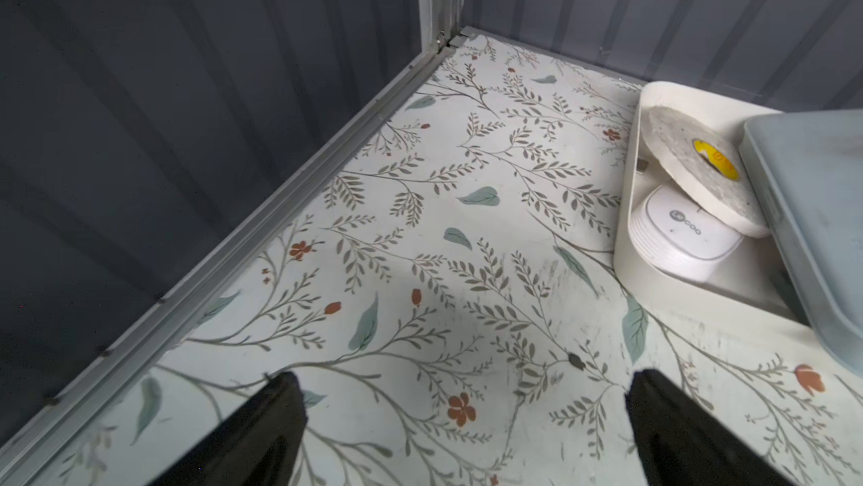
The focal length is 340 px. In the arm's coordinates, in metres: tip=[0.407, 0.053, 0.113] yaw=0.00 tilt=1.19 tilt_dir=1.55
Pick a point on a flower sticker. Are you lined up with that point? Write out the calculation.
Flower sticker: at (458, 413)
Going straight down, the gripper lands at: (453, 443)
Gap right in the image ~ 0.003 m
Gap up in the image ~ 0.012 m
Image right, in the arm's axes = (cos(yaw), sin(yaw)) = (cos(0.00), sin(0.00)) = (1.000, 0.000)
Image up, in the arm's axes = (-sin(yaw), cos(yaw)) = (0.000, 1.000)
Move = gap right * image right + gap up * image up = 0.003 * (1.000, 0.000) + 0.012 * (0.000, 1.000) = (0.003, 0.012) m
New position = tip + move = (0.407, 0.053) + (0.003, 0.012) = (0.410, 0.065) m
Length of the move = sqrt(0.003**2 + 0.012**2) = 0.012 m
Lined up (within 0.02 m)? 0.012 < 0.02, so yes
